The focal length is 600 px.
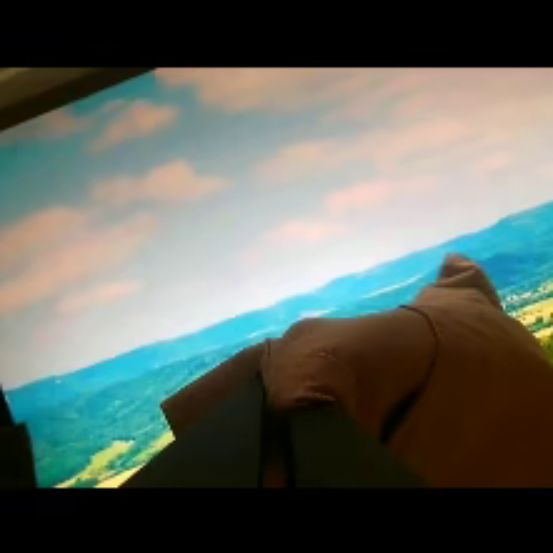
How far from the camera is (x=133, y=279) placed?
0.727 m

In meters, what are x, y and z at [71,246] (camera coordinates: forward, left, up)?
(0.770, 0.265, 0.039)

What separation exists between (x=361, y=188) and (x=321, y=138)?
3.65 inches

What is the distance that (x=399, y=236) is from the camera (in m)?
0.670

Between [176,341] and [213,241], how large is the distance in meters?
0.131

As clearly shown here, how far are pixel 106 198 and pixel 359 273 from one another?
0.355 meters

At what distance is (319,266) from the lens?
677 millimetres

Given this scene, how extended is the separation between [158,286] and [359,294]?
0.238 meters

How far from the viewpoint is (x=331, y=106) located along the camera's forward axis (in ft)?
2.526

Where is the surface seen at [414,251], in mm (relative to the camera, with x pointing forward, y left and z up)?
(658, -149, 27)

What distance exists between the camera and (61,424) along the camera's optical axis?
661 millimetres

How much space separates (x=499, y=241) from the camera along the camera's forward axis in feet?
2.095

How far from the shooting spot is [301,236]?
2.294ft

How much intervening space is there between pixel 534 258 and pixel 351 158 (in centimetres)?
23.8

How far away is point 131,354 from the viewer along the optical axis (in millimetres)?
682

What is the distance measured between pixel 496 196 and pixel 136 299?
0.425 m

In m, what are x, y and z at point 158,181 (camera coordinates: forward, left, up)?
(0.782, 0.153, 0.124)

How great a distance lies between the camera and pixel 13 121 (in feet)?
2.897
